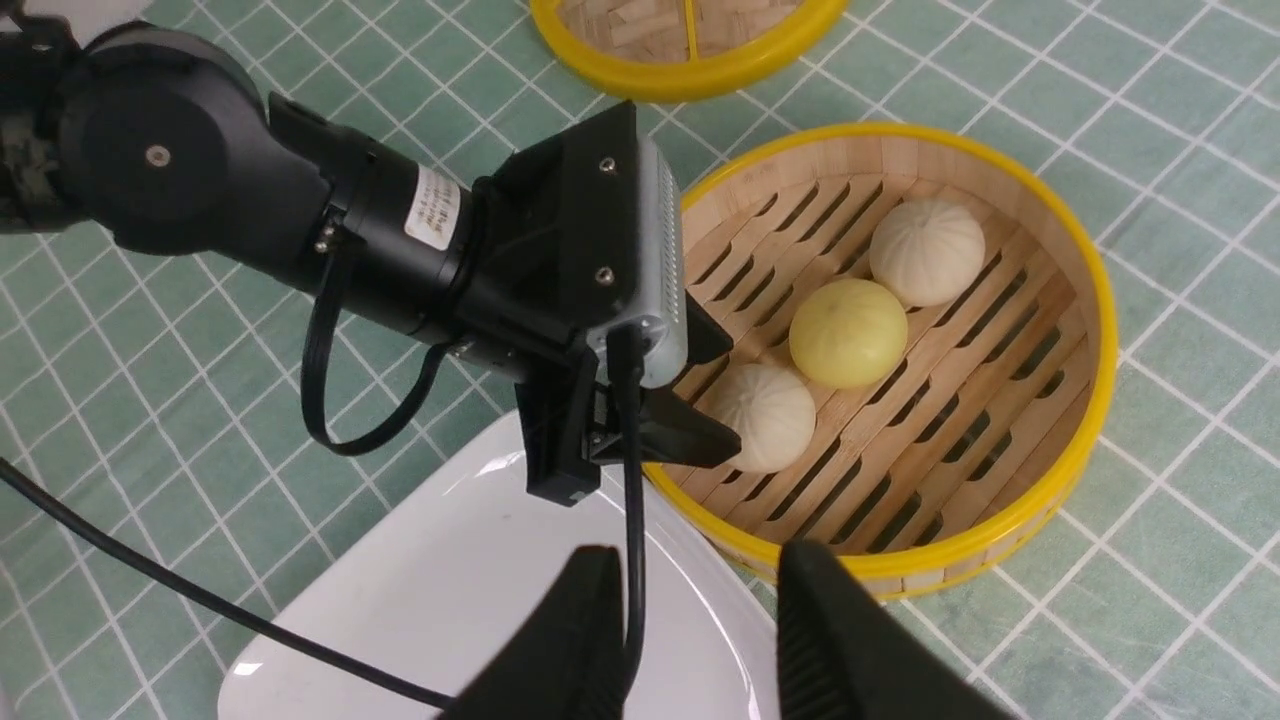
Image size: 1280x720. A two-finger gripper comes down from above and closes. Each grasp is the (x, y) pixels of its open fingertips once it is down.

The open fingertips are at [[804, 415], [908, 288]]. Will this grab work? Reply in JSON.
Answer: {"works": true}

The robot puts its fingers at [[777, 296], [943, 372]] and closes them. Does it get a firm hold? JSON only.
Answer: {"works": true}

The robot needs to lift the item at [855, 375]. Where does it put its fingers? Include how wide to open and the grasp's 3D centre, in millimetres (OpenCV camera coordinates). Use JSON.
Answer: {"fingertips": [[771, 357], [929, 333]], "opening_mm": 75, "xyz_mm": [91, -15, 437]}

